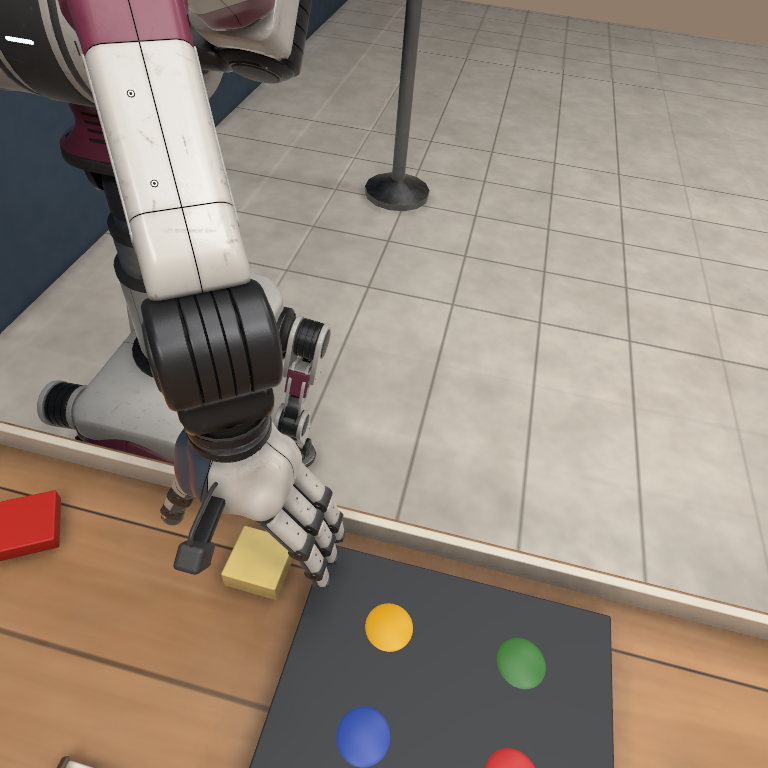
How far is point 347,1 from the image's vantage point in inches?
188.25

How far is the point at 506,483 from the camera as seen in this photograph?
1711 mm

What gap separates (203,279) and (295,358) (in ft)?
3.61

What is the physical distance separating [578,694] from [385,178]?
8.317 feet

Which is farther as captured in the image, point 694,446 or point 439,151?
point 439,151

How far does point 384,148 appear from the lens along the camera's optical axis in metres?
3.08

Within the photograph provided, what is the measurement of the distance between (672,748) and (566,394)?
152.6 cm

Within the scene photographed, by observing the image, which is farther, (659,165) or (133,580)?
(659,165)

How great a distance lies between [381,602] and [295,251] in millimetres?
2032

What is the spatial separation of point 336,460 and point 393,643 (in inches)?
47.54

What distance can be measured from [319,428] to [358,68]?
2949 millimetres

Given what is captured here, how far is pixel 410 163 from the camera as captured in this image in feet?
9.81

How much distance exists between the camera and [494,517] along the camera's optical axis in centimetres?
163.2

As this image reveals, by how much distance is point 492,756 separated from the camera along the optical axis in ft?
1.55

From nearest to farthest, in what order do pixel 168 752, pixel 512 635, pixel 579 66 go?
pixel 168 752 < pixel 512 635 < pixel 579 66

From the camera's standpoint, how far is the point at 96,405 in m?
1.09

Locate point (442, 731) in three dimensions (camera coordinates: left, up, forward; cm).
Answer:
(-4.8, -28.3, 48.4)

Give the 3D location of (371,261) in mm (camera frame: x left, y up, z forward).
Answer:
(50, 494, 2401)

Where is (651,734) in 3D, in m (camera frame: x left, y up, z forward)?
(-0.233, -0.305, 0.518)

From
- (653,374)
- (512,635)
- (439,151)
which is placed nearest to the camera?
(512,635)

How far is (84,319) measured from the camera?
2057mm

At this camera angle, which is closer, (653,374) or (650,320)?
(653,374)

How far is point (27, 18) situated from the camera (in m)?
0.64
